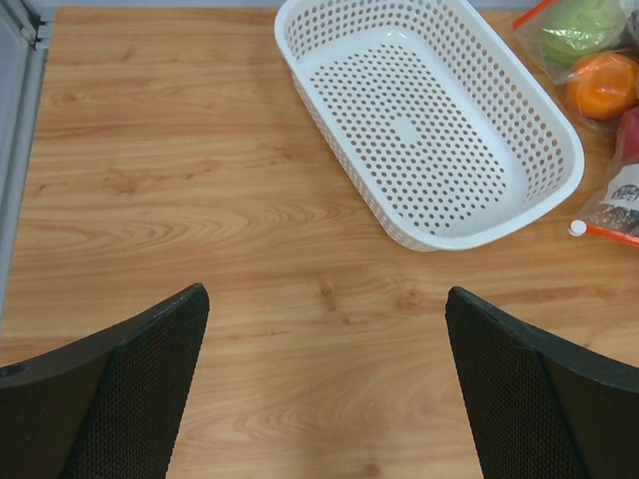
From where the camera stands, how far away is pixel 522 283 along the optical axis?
18.08 inches

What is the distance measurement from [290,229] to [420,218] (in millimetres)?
149

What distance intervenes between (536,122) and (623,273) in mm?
205

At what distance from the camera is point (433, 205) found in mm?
480

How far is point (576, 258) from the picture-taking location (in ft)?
1.56

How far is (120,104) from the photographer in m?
0.51

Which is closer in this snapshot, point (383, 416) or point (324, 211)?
point (383, 416)

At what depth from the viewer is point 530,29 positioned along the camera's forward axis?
19.28 inches

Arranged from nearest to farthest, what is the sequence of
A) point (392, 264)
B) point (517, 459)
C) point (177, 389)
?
point (517, 459), point (177, 389), point (392, 264)

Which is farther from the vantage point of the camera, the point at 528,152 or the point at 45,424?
the point at 528,152

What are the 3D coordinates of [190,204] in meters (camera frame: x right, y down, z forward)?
(-0.143, -0.039, 0.465)

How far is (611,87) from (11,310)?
72.0 cm

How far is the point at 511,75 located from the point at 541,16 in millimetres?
97

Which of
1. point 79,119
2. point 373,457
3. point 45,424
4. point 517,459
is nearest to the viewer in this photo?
point 45,424

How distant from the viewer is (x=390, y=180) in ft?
1.60

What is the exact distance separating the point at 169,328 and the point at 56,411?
0.05m

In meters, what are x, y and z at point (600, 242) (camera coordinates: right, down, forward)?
(0.336, 0.004, 0.484)

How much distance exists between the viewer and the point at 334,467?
0.38 meters

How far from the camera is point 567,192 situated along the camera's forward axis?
40.5 centimetres

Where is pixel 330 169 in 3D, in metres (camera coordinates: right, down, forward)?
(0.013, -0.084, 0.495)

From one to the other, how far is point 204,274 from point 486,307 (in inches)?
14.14

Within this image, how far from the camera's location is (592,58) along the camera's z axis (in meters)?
0.51

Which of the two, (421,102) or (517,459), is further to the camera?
(421,102)
